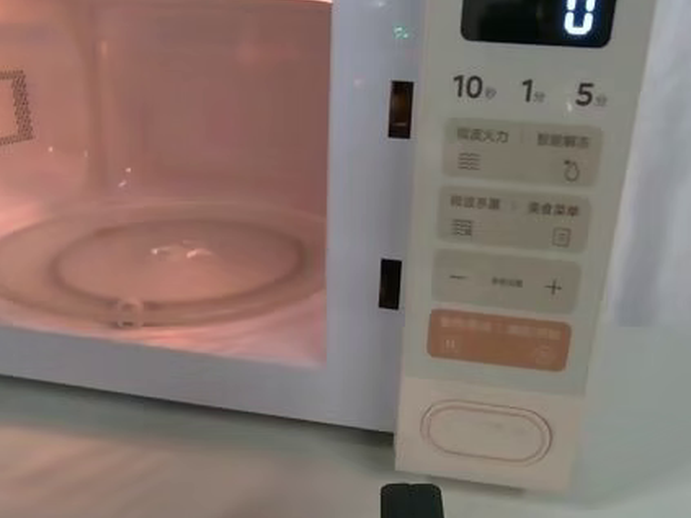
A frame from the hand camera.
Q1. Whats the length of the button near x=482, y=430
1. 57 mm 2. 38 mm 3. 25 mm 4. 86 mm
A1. 1

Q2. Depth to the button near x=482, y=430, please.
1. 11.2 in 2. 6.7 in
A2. 1

